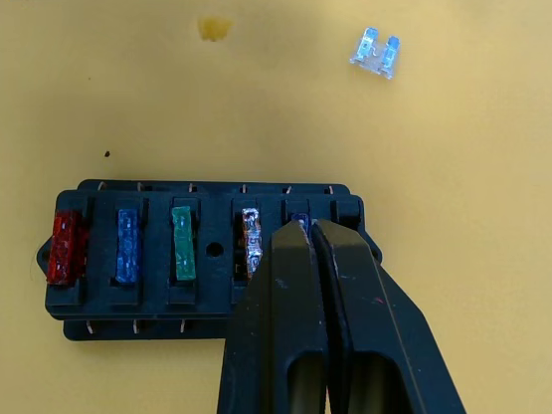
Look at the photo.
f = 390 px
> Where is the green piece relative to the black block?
The green piece is in a slot on the black block.
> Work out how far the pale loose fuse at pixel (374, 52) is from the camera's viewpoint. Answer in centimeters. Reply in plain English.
About 15.6 cm.
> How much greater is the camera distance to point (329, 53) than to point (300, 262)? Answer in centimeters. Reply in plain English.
8.5 cm farther.
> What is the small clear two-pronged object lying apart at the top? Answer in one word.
Fuse
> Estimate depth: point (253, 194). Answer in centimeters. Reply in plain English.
About 12.3 cm from the camera.
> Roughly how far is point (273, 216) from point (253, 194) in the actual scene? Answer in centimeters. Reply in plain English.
~0.9 cm
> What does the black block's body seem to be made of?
It seems to be made of plastic.
